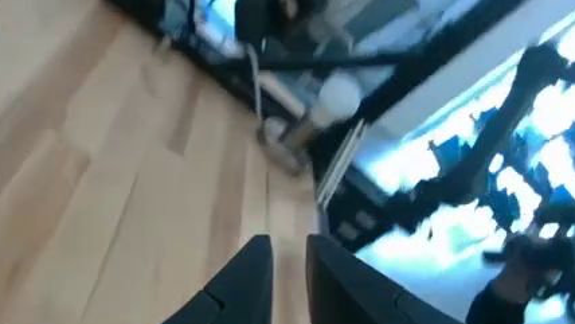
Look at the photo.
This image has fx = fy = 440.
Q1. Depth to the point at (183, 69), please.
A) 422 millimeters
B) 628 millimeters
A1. B)

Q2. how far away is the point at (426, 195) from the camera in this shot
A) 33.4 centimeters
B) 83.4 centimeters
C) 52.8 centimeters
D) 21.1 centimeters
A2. B)

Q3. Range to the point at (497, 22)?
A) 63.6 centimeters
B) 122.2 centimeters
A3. A)

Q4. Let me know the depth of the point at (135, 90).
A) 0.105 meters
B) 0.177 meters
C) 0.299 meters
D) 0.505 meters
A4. D)

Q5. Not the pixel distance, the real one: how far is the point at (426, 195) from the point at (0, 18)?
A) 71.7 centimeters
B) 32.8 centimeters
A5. A)

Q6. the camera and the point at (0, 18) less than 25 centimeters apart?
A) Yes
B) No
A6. B)

